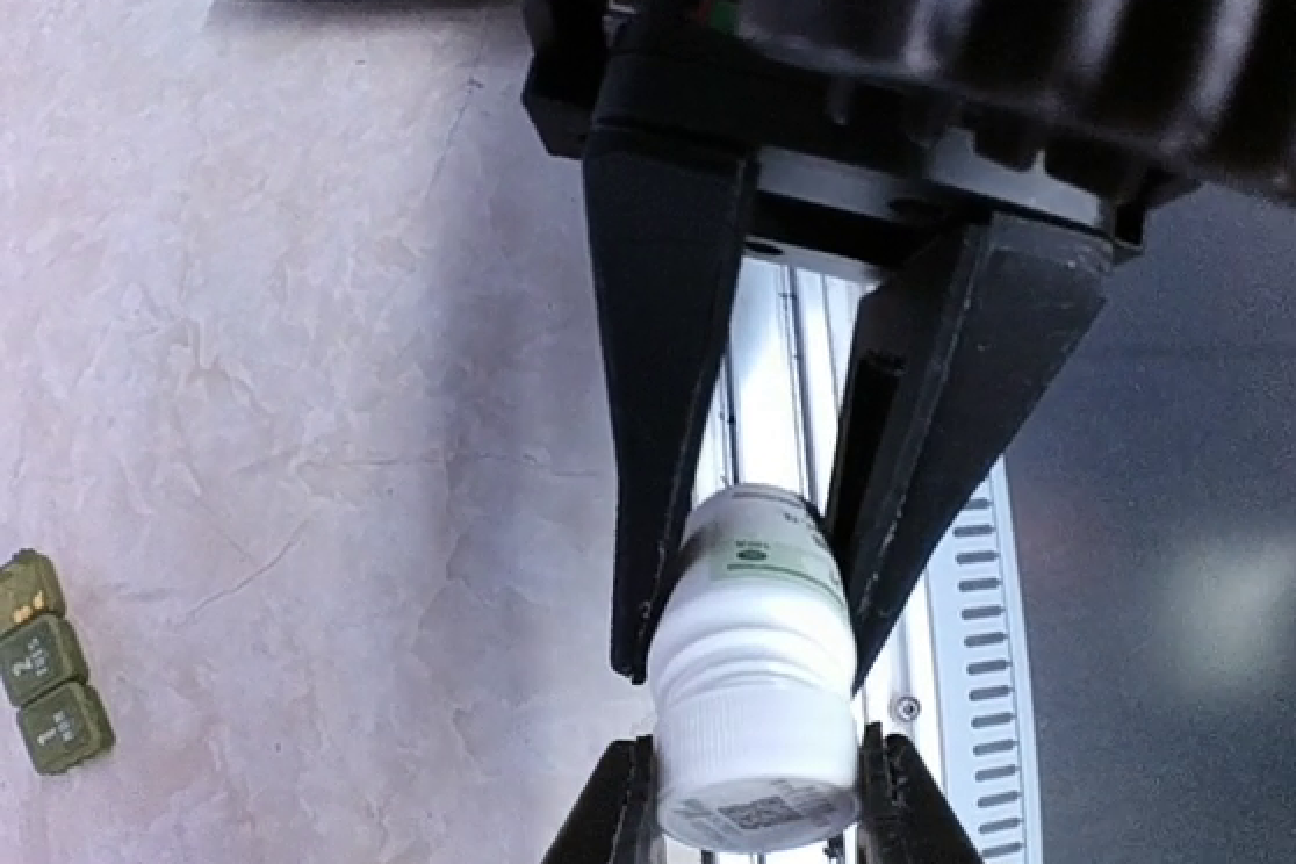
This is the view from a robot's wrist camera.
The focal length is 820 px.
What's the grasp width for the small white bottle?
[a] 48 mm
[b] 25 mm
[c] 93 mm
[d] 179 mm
b
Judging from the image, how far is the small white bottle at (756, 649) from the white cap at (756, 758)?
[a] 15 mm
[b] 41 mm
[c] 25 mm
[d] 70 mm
a
